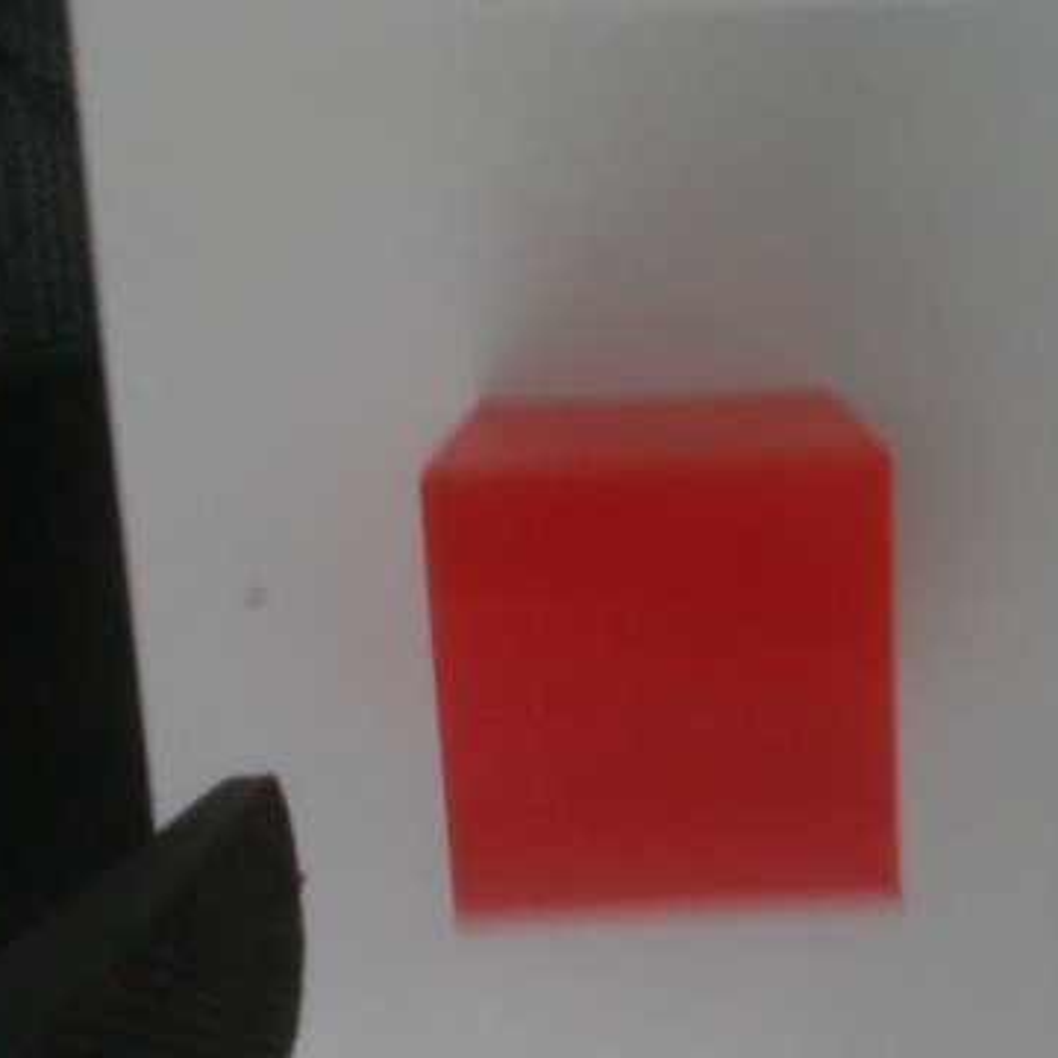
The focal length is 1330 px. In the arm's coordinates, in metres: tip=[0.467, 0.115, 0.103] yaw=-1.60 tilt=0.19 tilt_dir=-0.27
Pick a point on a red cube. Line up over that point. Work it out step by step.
Red cube: at (662, 653)
Where the gripper would land: (694, 779)
Offset right in the picture ≈ -0.002 m
Offset up in the picture ≈ 0.014 m
Picture right, in the arm's axes = (cos(yaw), sin(yaw)) = (cos(-1.60), sin(-1.60)) = (-0.029, -1.000)
Picture up, in the arm's axes = (-sin(yaw), cos(yaw)) = (1.000, -0.029)
Move = offset right × picture right + offset up × picture up = -0.002 × (-0.029, -1.000) + 0.014 × (1.000, -0.029) = (0.014, 0.002) m
New position = tip + move = (0.467, 0.115) + (0.014, 0.002) = (0.481, 0.117) m
Distance to move = √(0.014² + 0.002²) = 0.014 m
Lined up already (within 0.02 m)? 0.014 < 0.02, so yes
